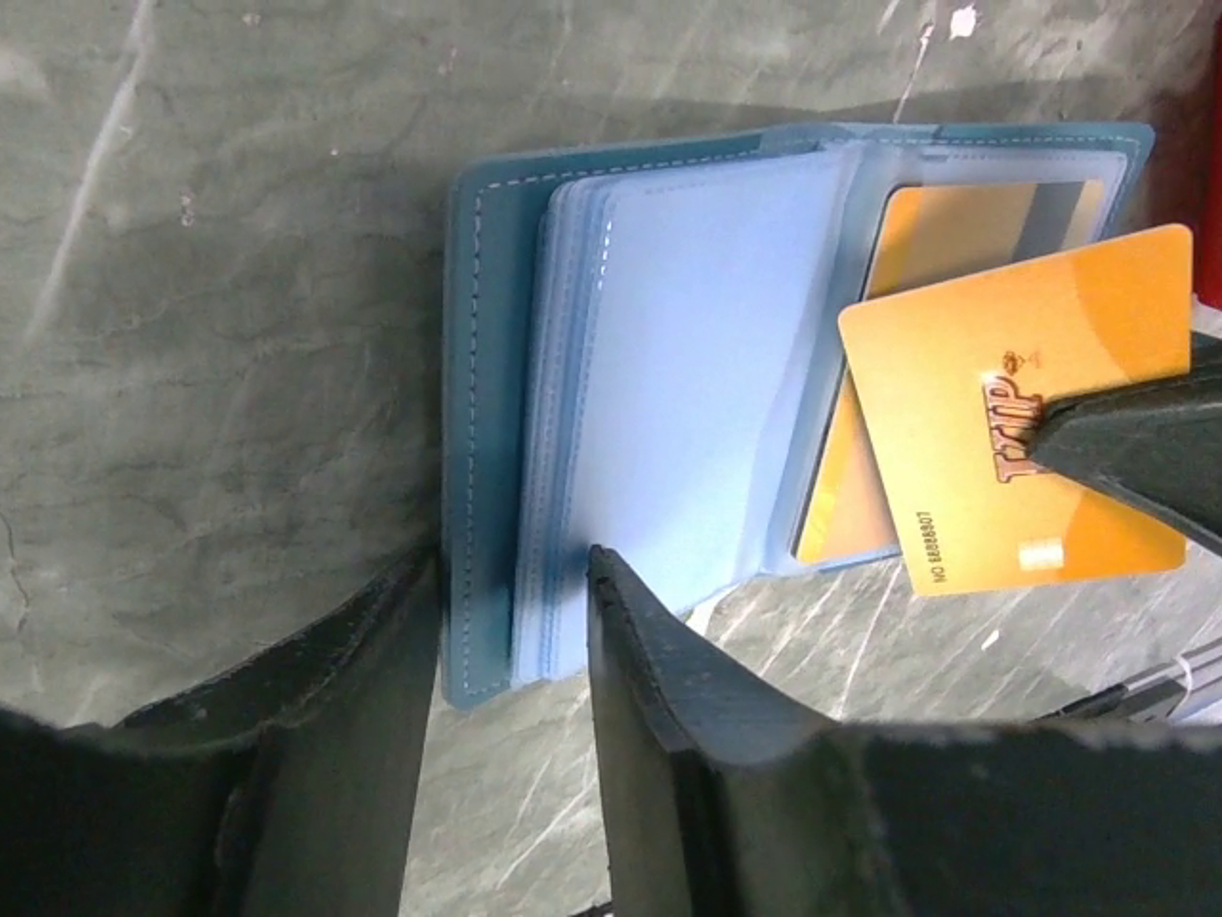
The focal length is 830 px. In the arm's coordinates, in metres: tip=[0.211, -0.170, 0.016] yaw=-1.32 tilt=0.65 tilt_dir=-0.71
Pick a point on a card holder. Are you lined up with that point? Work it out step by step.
Card holder: at (514, 631)
Going straight down, the gripper lands at: (510, 560)
Offset right in the image ≈ 0.000 m
Offset up in the image ≈ -0.013 m
Image right, in the arm's axes = (cos(yaw), sin(yaw)) = (cos(-1.32), sin(-1.32)) = (0.248, -0.969)
Image up, in the arm's axes = (-sin(yaw), cos(yaw)) = (0.969, 0.248)
Move = offset right * image right + offset up * image up = 0.000 * (0.248, -0.969) + (-0.013) * (0.969, 0.248) = (-0.013, -0.003) m
New position = tip + move = (0.211, -0.170) + (-0.013, -0.003) = (0.198, -0.173) m
Distance to move = sqrt((-0.013)^2 + (-0.003)^2) = 0.013 m
Lined up (within 0.02 m)? 0.013 < 0.02, so yes
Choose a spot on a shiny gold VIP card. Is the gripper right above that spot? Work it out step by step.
Shiny gold VIP card: at (970, 348)
Going straight down, the gripper lands at: (510, 560)
Offset right in the image ≈ 0.087 m
Offset up in the image ≈ 0.032 m
Image right, in the arm's axes = (cos(yaw), sin(yaw)) = (cos(-1.32), sin(-1.32)) = (0.248, -0.969)
Image up, in the arm's axes = (-sin(yaw), cos(yaw)) = (0.969, 0.248)
Move = offset right * image right + offset up * image up = 0.087 * (0.248, -0.969) + 0.032 * (0.969, 0.248) = (0.053, -0.076) m
New position = tip + move = (0.211, -0.170) + (0.053, -0.076) = (0.264, -0.246) m
Distance to move = sqrt(0.053^2 + (-0.076)^2) = 0.093 m
Lined up (within 0.02 m)? 0.093 >= 0.02, so no
